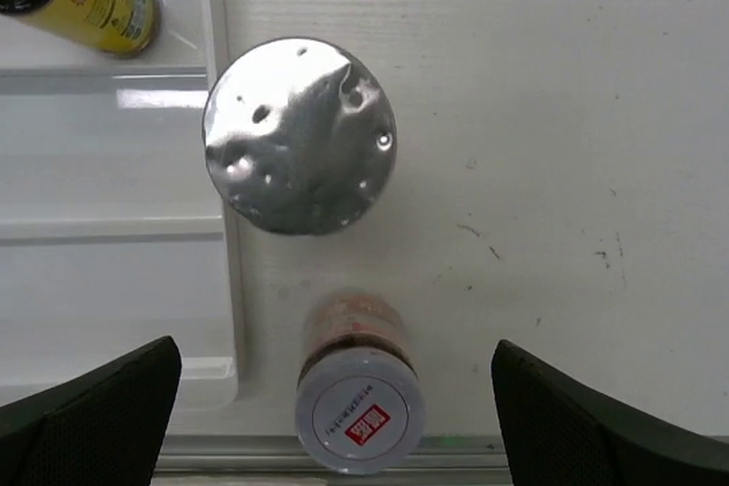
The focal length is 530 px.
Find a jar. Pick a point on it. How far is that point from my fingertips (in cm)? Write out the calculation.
Where the fingertips would meet: pixel (334, 352), depth ≈ 14.9 cm
Jar: pixel (361, 405), depth ≈ 24.1 cm
Ahead = object depth - fingertip depth = 24.1 - 14.9 = 9.2 cm
Right of the fingertips ≈ 0.8 cm
Down from the fingertips ≈ 3.5 cm
Straight-line distance = sqrt(ahead^2 + right^2 + down^2) = sqrt(9.2^2 + 0.8^2 + 3.5^2) = 9.9 cm
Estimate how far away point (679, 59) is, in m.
0.291
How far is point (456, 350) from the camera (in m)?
0.339
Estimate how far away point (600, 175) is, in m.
0.308
